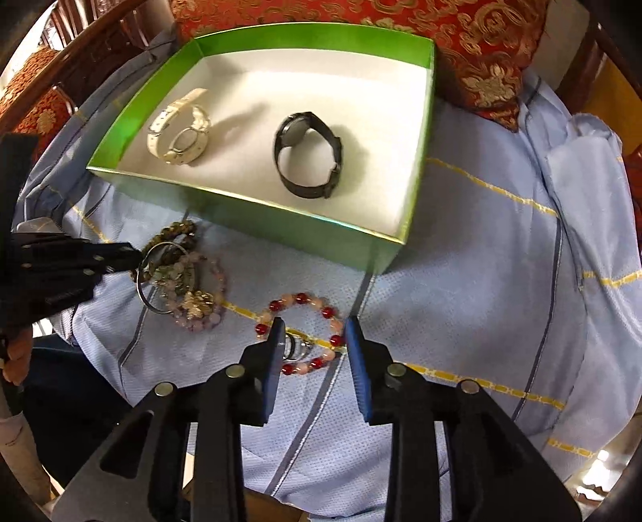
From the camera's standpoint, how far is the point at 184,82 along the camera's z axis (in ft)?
0.688

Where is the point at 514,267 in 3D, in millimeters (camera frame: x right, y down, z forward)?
(153, 5, 147)

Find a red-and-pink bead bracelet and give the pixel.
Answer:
[301, 299]

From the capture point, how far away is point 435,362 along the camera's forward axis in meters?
0.142

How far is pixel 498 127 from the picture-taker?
0.606ft

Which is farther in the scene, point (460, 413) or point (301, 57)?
point (301, 57)

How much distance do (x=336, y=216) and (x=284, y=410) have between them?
142mm

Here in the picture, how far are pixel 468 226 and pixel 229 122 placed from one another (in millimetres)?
245

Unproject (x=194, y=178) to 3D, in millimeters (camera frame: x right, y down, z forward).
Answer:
(-115, -78, 202)

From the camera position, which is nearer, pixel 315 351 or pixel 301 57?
pixel 315 351

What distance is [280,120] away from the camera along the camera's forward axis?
0.207 meters

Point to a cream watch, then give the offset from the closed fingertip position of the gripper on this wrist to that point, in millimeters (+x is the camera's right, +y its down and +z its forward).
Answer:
(180, 128), offset (-160, -191, 96)

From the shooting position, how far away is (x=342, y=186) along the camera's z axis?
18.2 cm

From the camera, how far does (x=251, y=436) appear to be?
14.0 centimetres

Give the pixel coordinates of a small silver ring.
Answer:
(294, 353)

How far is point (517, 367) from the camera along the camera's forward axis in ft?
0.417

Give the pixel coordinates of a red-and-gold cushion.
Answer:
(461,36)

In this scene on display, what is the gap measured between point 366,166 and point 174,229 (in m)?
0.170

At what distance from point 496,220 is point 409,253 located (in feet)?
0.284

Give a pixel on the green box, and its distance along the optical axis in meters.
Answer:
[133, 120], 0.172 meters

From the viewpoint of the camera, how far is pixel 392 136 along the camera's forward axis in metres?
0.187

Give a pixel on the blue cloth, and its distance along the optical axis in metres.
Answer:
[461, 261], 0.157 metres

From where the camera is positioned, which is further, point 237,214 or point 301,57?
point 301,57
